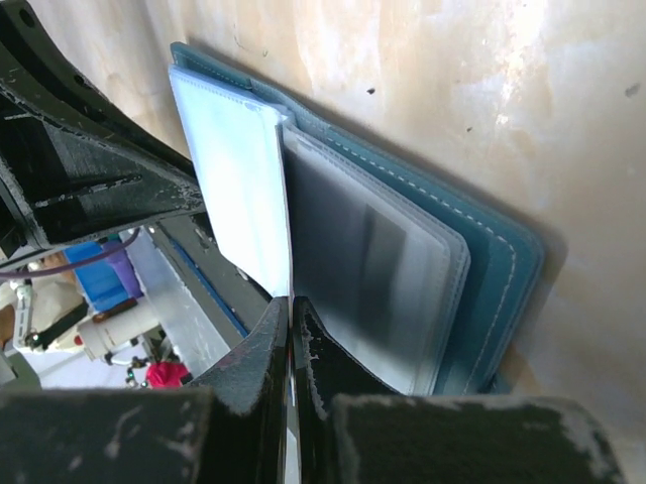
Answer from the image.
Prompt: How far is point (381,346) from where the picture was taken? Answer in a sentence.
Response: The camera is 5.1 inches from point (381,346).

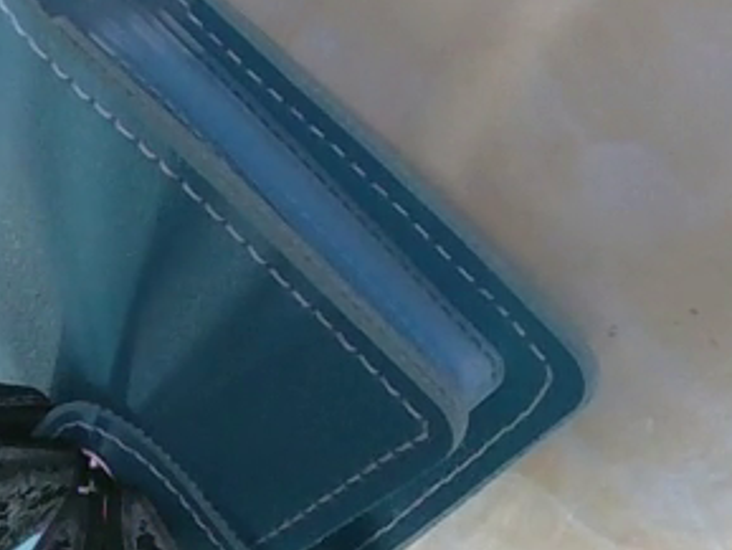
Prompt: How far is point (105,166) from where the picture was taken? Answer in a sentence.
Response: The camera is 4.5 inches from point (105,166).

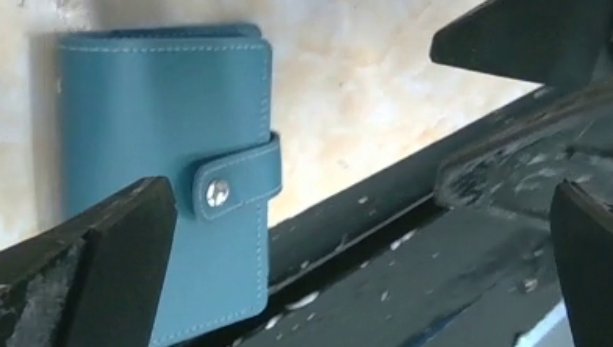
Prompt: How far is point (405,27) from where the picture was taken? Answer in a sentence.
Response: The camera is 12.3 inches from point (405,27).

